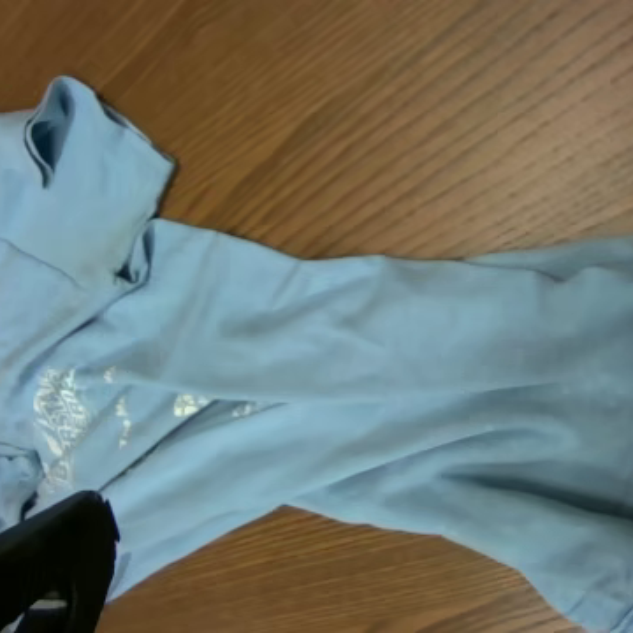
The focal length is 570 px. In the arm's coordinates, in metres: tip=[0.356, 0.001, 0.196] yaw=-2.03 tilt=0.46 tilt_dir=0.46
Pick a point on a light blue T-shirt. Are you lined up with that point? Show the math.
Light blue T-shirt: at (473, 401)
Spot straight below the gripper: (528, 331)
Offset right in the picture ≈ -0.025 m
Offset up in the picture ≈ -0.038 m
Picture right, in the arm's axes = (cos(yaw), sin(yaw)) = (cos(-2.03), sin(-2.03)) = (-0.443, -0.896)
Picture up, in the arm's axes = (-sin(yaw), cos(yaw)) = (0.896, -0.443)
Move = offset right · picture right + offset up · picture up = -0.025 · (-0.443, -0.896) + (-0.038) · (0.896, -0.443) = (-0.023, 0.039) m
Target = tip + move = (0.356, 0.001) + (-0.023, 0.039) = (0.333, 0.040) m
Distance to move = √((-0.023)² + 0.039²) = 0.045 m
Lined up (within 0.02 m)? 0.045 ≥ 0.02, so no
